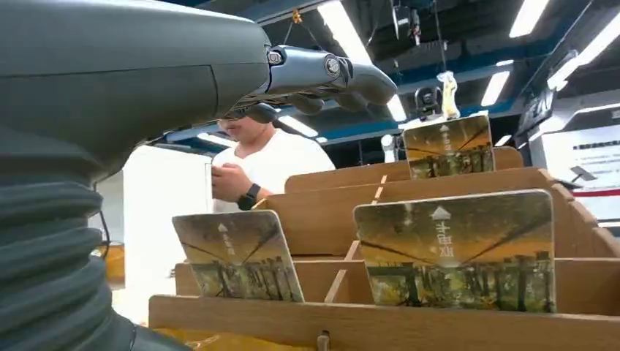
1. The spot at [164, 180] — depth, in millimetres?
603
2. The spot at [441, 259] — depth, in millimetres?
98
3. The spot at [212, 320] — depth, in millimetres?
140
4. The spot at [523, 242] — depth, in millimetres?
87
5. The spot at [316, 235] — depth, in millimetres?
250
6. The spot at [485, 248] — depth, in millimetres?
92
